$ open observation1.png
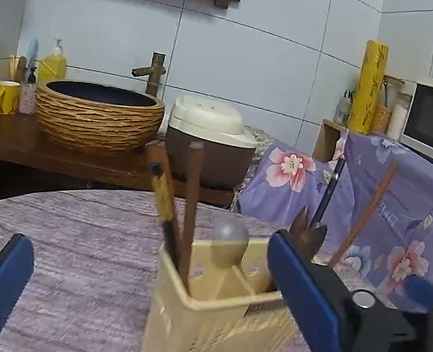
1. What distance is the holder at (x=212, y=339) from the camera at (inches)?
8.5 inches
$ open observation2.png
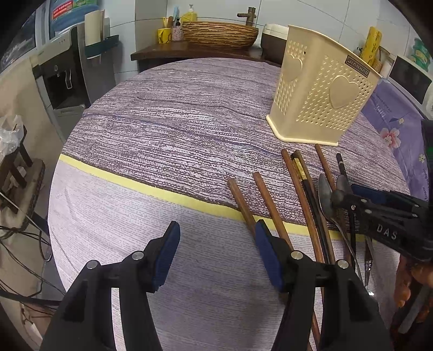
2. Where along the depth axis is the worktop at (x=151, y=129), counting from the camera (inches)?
7.6 inches
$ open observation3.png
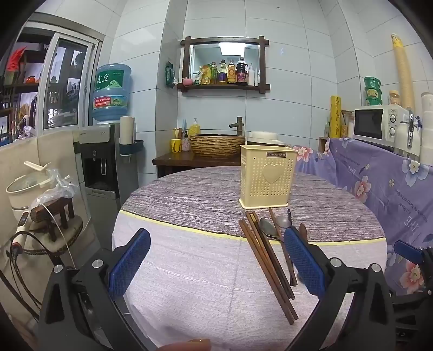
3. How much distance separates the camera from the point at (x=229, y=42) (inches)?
42.5 inches
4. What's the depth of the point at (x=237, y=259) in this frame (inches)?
9.8 inches
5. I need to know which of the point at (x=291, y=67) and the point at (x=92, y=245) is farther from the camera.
the point at (x=291, y=67)
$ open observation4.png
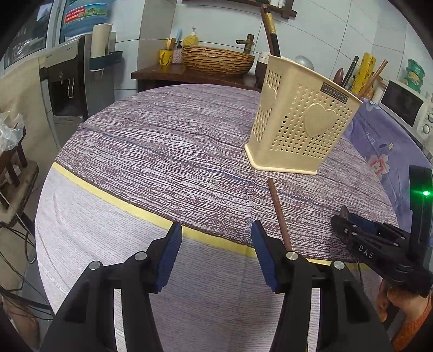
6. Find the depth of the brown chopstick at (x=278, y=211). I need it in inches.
7.3 inches
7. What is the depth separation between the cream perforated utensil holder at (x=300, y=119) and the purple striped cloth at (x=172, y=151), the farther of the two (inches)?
2.2 inches
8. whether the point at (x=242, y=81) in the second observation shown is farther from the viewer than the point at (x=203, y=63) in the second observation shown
no
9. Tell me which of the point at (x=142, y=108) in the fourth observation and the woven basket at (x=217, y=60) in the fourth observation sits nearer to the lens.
the point at (x=142, y=108) in the fourth observation
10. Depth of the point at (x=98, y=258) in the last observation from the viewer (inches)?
4.4 inches
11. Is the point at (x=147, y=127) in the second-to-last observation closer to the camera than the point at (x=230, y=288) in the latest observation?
no
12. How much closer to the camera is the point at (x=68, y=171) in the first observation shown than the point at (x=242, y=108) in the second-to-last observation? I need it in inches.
22.6 inches
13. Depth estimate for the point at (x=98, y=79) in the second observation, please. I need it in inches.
21.6 inches
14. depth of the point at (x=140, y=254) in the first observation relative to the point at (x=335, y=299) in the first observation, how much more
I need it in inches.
14.8 inches
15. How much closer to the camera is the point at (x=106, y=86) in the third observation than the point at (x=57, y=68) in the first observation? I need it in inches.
9.6 inches
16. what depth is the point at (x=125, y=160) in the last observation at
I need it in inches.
7.8 inches
